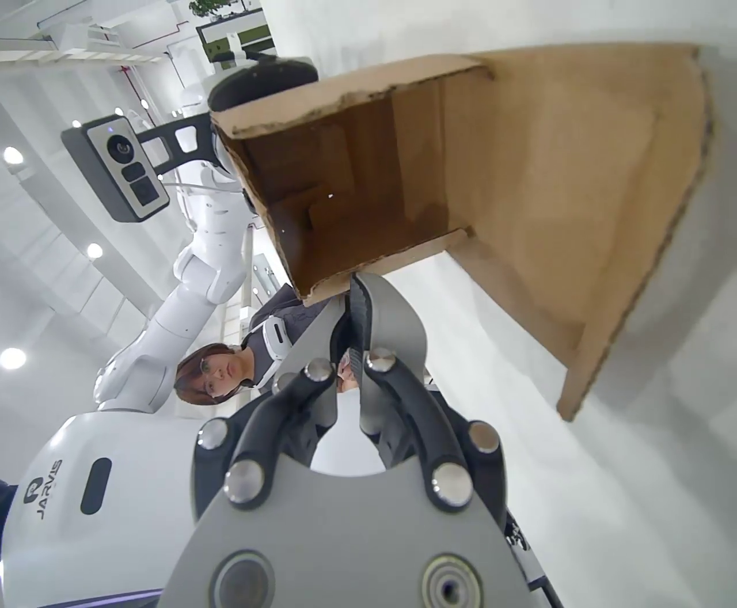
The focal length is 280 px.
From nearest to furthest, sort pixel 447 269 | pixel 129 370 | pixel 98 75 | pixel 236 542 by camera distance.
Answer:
1. pixel 236 542
2. pixel 447 269
3. pixel 129 370
4. pixel 98 75

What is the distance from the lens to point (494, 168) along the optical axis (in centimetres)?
8.3

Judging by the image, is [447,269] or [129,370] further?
[129,370]

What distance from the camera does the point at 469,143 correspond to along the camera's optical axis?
0.09 meters

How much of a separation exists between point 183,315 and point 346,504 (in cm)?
56.4

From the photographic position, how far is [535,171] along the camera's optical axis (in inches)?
2.66

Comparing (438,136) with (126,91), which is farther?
(126,91)

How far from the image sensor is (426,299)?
0.719ft

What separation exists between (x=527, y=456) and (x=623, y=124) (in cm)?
16.0

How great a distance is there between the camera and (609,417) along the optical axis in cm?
7.2

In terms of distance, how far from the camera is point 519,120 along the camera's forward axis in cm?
6.7

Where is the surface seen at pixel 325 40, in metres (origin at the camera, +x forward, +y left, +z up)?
(0.200, 0.026, 0.188)

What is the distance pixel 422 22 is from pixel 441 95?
2.4cm

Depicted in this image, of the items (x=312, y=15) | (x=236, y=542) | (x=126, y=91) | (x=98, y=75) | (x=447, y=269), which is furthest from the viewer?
(x=126, y=91)

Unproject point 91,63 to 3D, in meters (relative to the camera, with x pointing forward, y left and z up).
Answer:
(4.652, 5.102, 4.268)

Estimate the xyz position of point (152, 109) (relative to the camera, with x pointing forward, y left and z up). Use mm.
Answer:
(5842, 4632, 3974)

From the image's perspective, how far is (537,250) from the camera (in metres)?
0.08

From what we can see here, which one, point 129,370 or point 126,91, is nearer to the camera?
point 129,370

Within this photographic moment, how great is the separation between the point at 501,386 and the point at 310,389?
0.367 feet

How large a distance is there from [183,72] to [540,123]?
8.05 m

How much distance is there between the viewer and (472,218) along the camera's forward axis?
0.10 m

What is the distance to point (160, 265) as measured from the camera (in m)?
5.41

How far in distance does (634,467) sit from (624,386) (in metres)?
0.03
